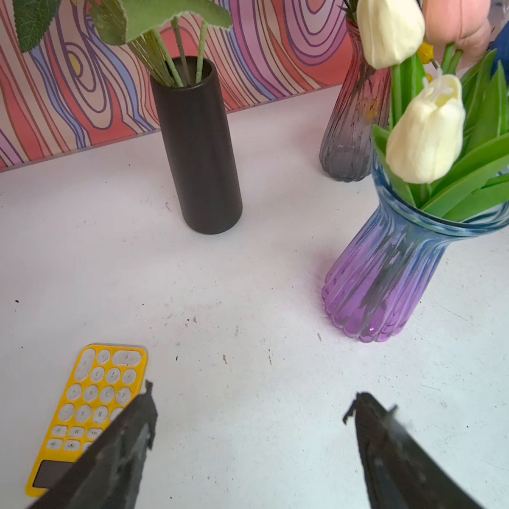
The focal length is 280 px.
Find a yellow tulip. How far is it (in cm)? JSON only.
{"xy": [423, 149], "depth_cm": 13.2}
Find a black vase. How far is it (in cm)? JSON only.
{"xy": [191, 112], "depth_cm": 30.0}
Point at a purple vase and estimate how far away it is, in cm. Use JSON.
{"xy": [378, 278], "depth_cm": 26.7}
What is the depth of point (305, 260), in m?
0.42
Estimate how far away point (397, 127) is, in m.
0.14
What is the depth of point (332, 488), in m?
0.28
